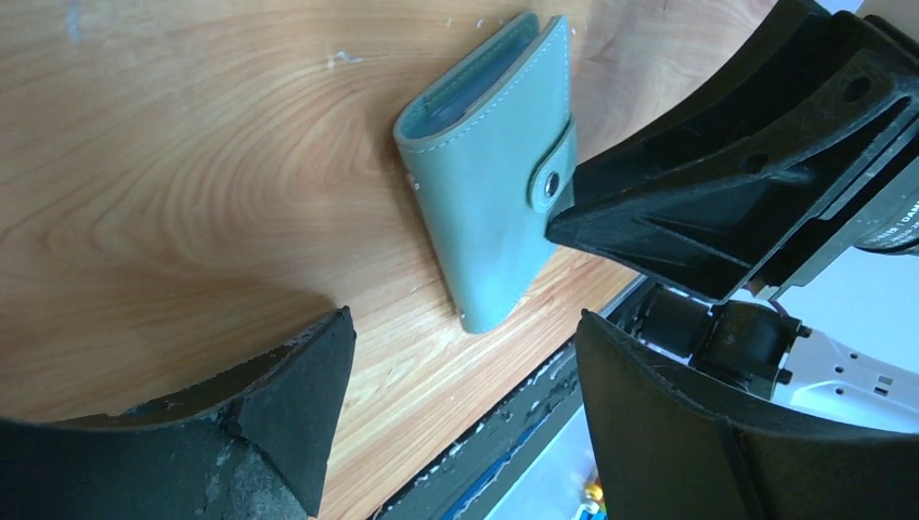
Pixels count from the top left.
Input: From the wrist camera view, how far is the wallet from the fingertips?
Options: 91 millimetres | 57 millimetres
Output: 57 millimetres
